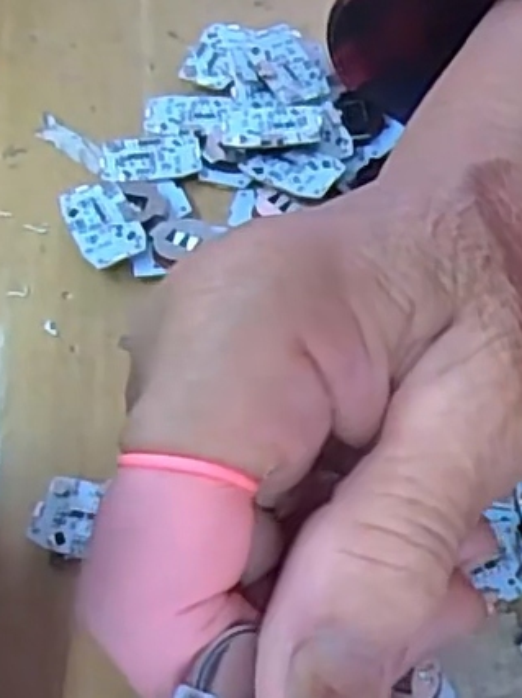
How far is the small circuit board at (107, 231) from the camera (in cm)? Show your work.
Edge pixels: (83, 184), (122, 261)
True size ≈ 2.5 cm
Apparent size = √((122 − 83)² + (261 − 184)²) = 86 px
Focal length ≈ 960 px
Depth = focal length × true size / apparent size = 960 × 2.5 / 86 = 27.9 cm
